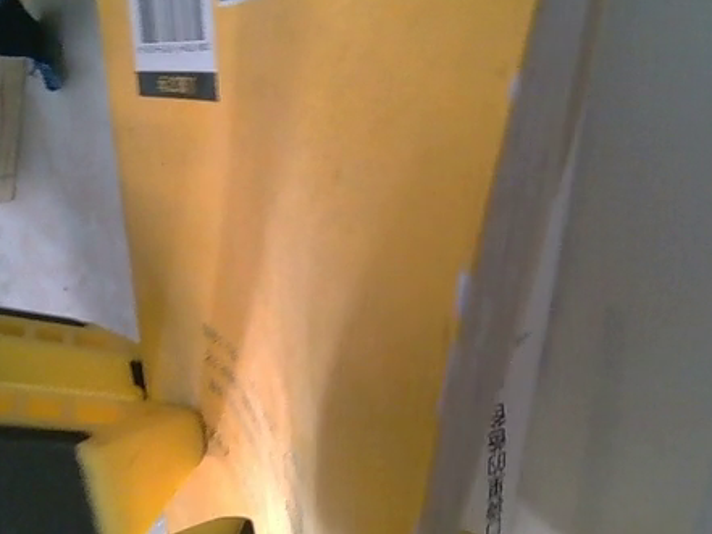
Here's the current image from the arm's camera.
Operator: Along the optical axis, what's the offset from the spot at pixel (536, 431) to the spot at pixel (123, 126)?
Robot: ~4.5cm
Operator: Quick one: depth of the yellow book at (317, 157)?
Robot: ~8.1cm
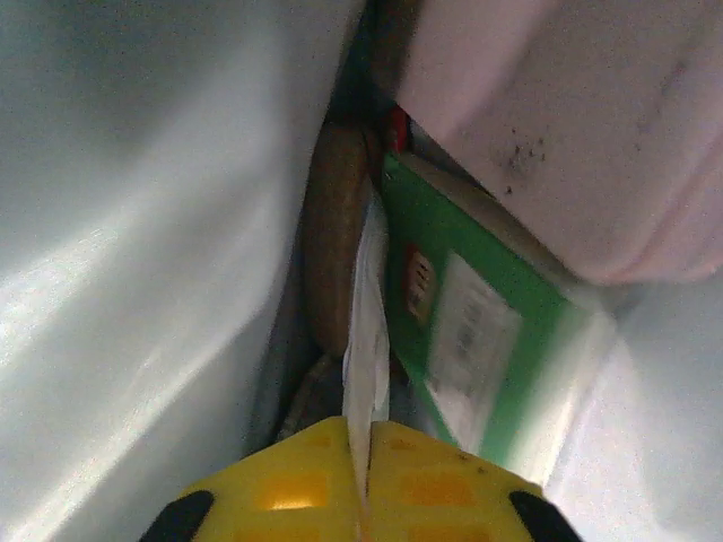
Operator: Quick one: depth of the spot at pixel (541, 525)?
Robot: ~5.6cm
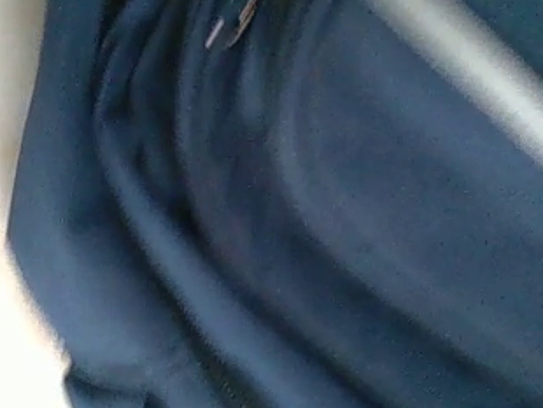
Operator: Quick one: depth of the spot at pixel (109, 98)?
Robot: ~17.5cm
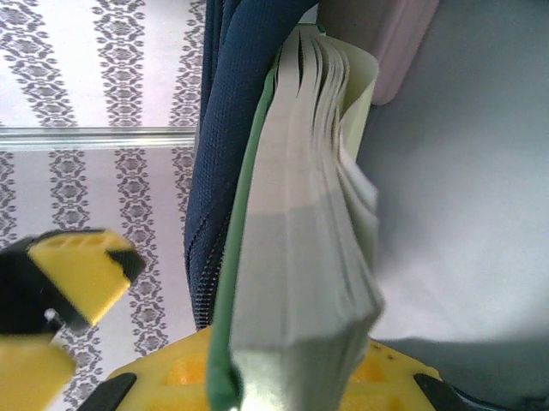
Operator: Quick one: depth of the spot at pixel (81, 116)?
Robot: ~71.9cm
